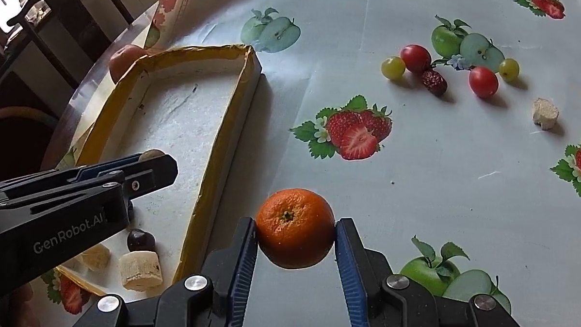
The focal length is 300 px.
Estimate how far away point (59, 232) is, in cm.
7.3
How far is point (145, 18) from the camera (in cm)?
65.5
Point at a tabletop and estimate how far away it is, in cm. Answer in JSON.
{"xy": [432, 155], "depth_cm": 23.7}
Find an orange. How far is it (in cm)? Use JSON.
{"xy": [296, 228], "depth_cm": 11.4}
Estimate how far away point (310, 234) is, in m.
0.11
